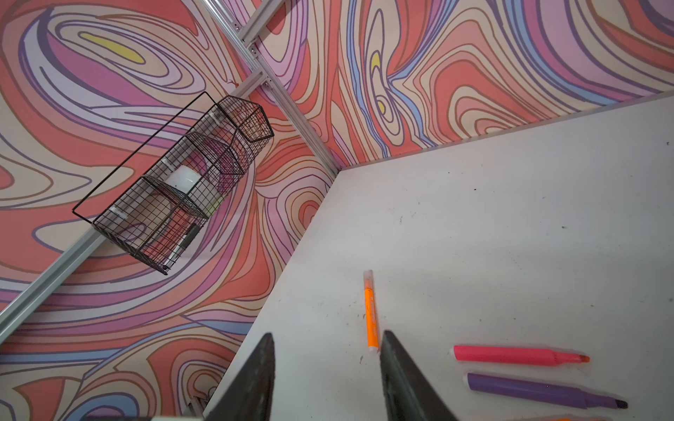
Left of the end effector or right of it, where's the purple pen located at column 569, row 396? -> Right, judging by the image.
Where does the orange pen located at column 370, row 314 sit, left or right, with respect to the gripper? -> For the orange pen located at column 370, row 314, it's right.
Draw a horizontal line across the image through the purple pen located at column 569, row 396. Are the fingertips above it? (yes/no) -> Yes.
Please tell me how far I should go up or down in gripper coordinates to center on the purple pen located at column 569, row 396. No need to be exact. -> Move the gripper 15 centimetres down.
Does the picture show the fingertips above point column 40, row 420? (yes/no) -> Yes.
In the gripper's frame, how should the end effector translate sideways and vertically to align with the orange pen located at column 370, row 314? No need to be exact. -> Go 8 centimetres right and 24 centimetres down.
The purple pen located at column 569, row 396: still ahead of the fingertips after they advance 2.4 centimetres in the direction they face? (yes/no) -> Yes.
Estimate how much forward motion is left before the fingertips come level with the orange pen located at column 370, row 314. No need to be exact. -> Approx. 21 centimetres.
